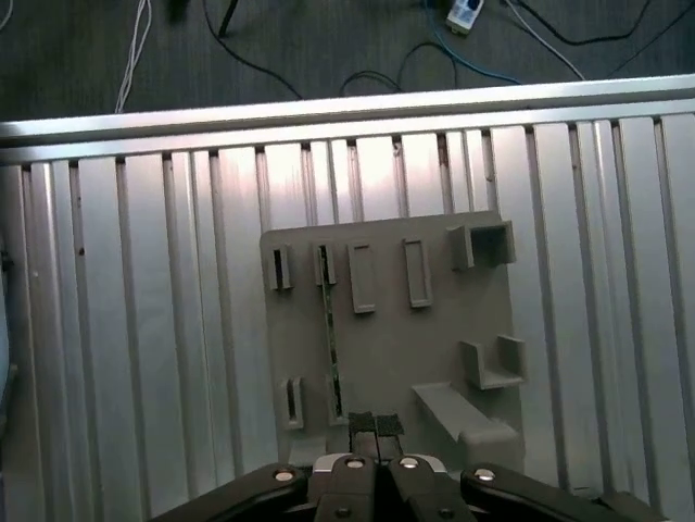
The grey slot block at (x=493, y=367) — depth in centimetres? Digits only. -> 35.8
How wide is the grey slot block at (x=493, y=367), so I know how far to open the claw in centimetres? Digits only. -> 4.7
